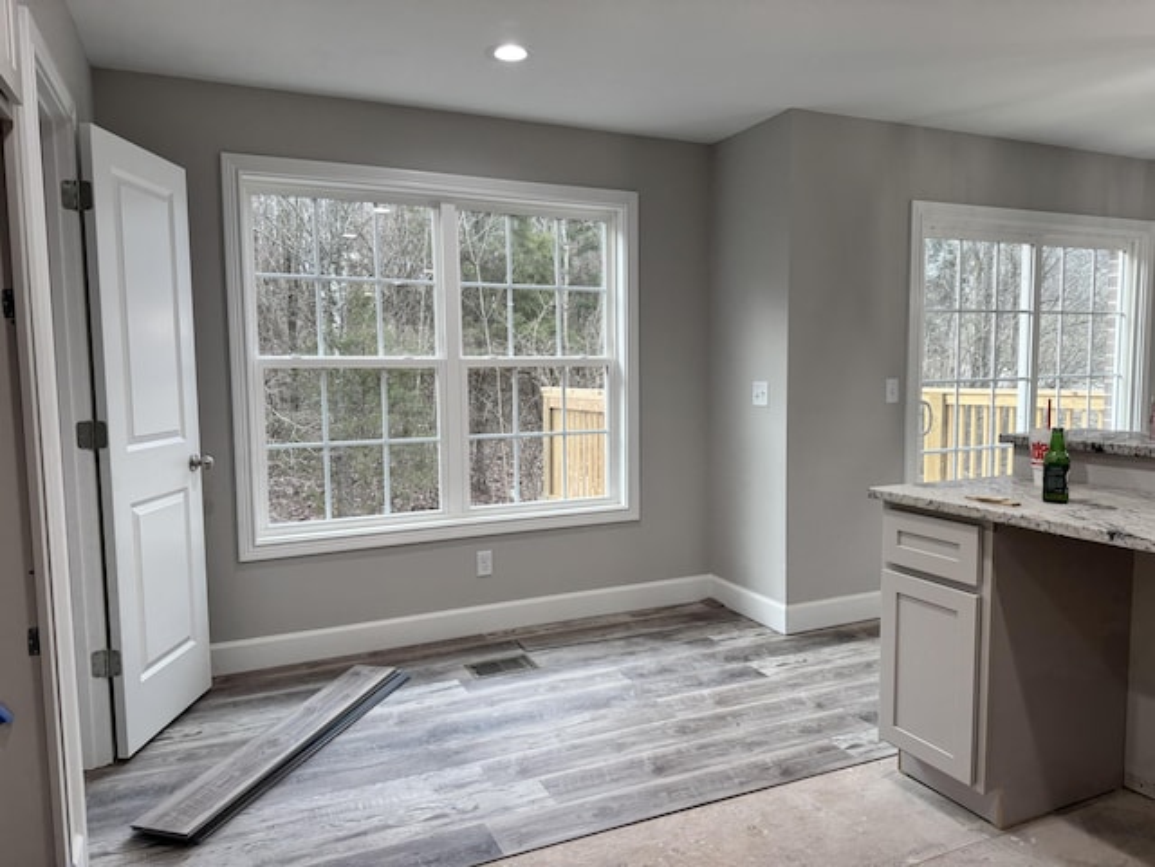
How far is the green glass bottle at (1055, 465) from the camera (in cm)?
225.2
